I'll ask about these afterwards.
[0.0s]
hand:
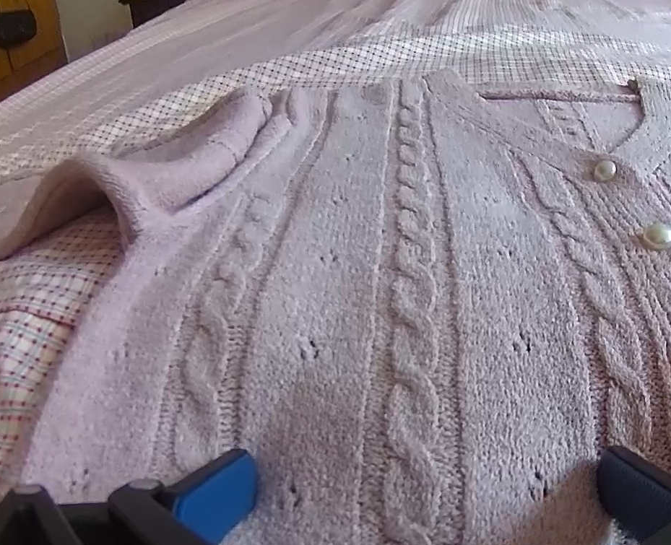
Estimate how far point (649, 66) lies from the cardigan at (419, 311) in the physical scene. That's roughly 403 mm.
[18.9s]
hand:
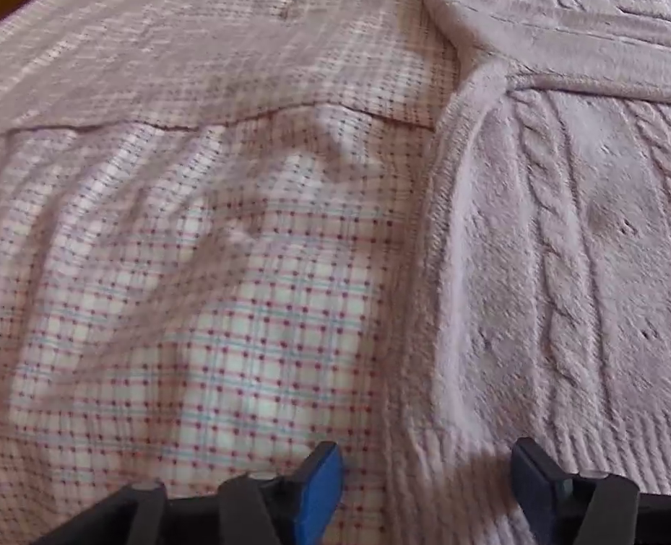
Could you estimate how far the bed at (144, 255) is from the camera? Its depth is about 216 mm.
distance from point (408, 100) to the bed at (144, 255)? ~151 mm
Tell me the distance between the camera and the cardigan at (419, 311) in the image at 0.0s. Somewhere near 184 mm.
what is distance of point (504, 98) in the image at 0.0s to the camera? 367 mm.
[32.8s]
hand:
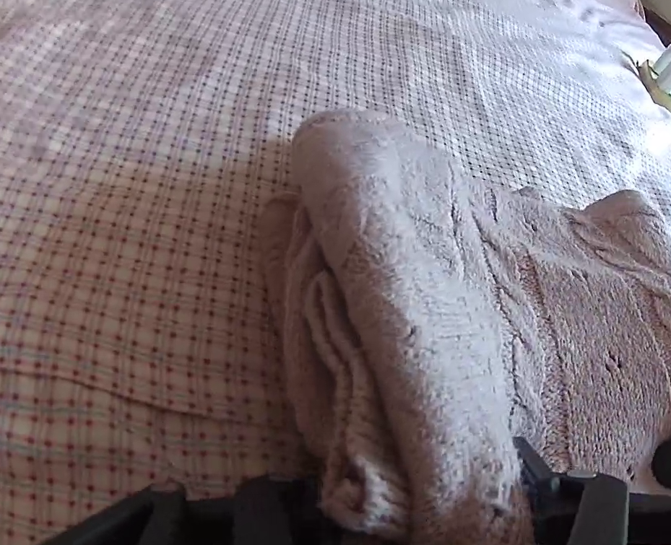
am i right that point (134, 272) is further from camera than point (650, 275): No
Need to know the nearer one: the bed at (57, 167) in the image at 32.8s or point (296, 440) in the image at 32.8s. Point (296, 440) in the image at 32.8s, it seems.
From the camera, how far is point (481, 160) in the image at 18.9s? About 227 mm.
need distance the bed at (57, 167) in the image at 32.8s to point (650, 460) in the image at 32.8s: That's roughly 261 mm.
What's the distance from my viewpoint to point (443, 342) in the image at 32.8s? It's 125 mm away.
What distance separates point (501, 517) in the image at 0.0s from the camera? Around 123 mm.
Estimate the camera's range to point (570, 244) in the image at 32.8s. Around 233 mm.
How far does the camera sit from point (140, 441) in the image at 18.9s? Approximately 169 mm.
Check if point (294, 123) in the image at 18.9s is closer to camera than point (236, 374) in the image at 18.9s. No
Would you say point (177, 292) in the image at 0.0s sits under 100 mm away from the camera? No
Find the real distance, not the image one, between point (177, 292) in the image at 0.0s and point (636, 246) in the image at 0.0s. Somewhere around 187 mm.
